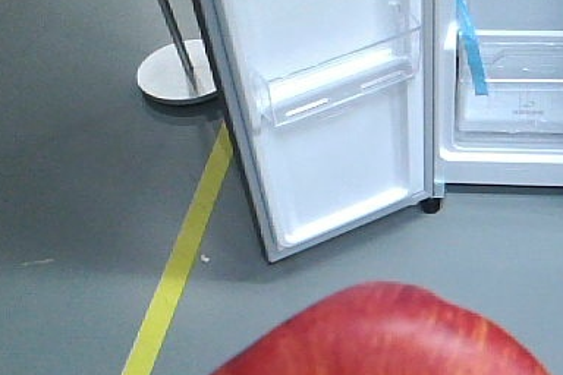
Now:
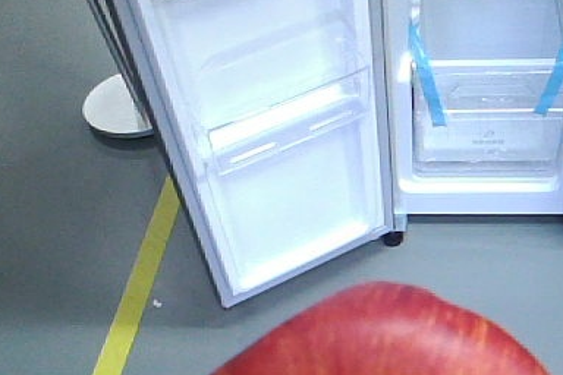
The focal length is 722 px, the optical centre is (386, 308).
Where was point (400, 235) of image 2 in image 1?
[438, 202]
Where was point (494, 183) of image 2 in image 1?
[532, 155]
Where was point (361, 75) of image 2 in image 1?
[412, 36]
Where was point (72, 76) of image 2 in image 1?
[126, 47]
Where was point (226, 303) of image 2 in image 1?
[272, 258]
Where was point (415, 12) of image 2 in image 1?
out of view
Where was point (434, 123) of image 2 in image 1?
[477, 92]
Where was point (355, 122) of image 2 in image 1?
[403, 83]
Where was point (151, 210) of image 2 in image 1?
[200, 172]
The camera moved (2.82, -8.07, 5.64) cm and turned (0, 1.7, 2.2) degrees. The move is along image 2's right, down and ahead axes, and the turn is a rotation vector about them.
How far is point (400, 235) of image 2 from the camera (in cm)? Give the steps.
Match in image 1: (438, 202)
Lens distortion: small
Without the rotation = (438, 202) rotated by (0, -1.7, -2.2) degrees = (412, 201)
Parallax in y = 201 − 235 = -34 px
Pixels from centre = 201 − 308 = -107 px
Depth = (focal length × move down − pixels from centre × move ahead) / parallax = (722 × (-8.07) − (-107) × 5.64) / (-34) = (-5826.54 − (-603.48)) / (-34) = -5223.06 / (-34) = 153.6 cm
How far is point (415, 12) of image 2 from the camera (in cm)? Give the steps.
Match in image 1: out of view, so can't triangulate
Depth ≈ 136.6 cm
